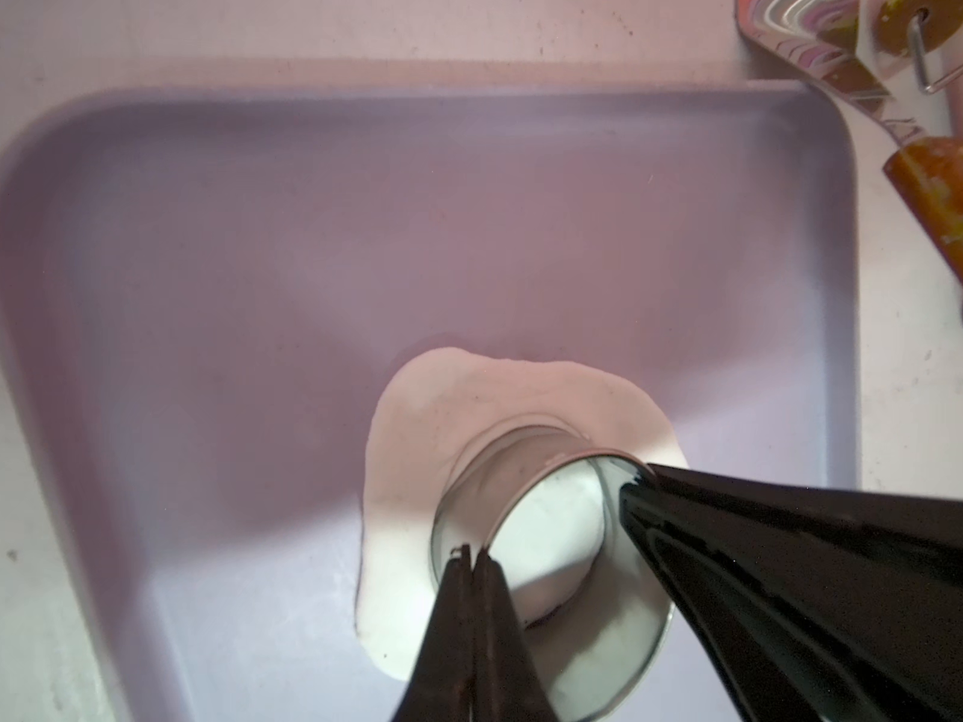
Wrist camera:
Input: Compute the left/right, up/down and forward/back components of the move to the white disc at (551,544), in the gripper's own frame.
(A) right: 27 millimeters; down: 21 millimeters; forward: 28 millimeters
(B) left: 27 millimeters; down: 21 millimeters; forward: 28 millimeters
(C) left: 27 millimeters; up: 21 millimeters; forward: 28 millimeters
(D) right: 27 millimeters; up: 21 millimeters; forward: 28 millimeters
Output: A
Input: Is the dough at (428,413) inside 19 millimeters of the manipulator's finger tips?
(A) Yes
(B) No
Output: B
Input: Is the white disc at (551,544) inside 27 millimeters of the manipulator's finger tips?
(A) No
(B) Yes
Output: A
